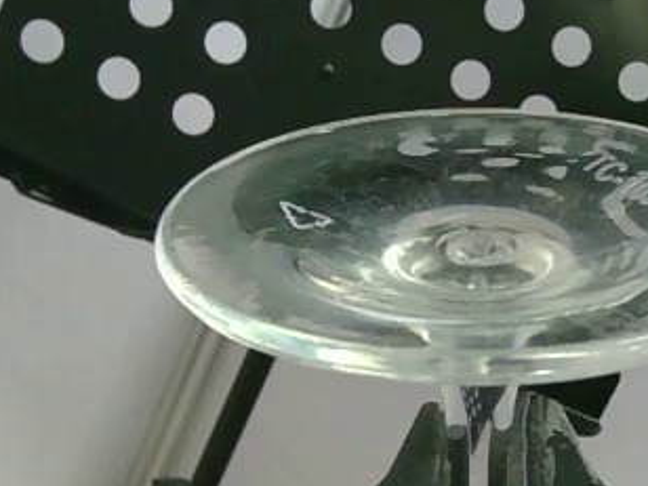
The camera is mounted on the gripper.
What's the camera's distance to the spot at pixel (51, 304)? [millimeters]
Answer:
819 millimeters
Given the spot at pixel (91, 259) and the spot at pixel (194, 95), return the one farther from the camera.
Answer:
the spot at pixel (91, 259)
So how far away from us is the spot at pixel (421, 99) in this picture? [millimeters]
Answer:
521 millimeters
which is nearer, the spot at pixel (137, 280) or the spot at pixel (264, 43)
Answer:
the spot at pixel (264, 43)
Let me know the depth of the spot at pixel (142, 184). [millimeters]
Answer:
532 millimeters
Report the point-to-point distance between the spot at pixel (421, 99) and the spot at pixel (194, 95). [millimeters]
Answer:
125 millimeters
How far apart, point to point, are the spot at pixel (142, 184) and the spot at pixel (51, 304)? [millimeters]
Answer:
325 millimeters
